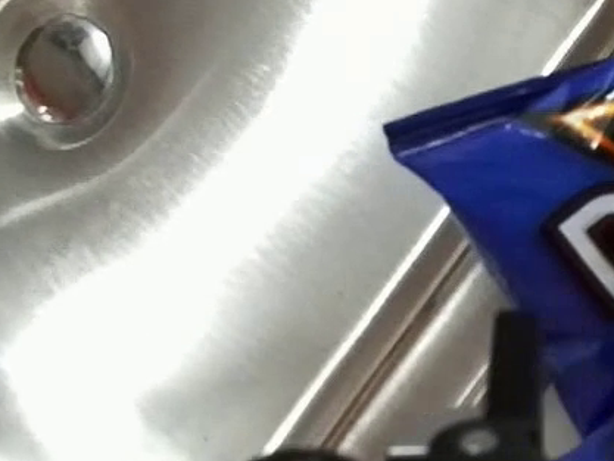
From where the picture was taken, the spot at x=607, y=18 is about 34.1 centimeters away.
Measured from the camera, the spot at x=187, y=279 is 41.3 centimeters away.
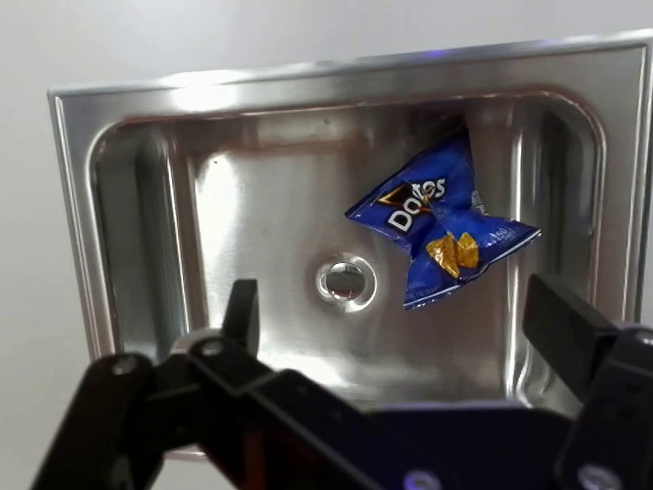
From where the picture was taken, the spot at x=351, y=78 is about 38.3 centimeters away.
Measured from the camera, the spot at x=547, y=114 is 42.7 centimeters away.
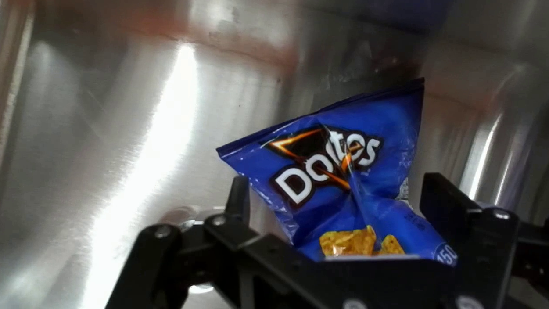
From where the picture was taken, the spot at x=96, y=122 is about 24.8 centimeters away.
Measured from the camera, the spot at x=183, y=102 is 23.9 centimeters away.
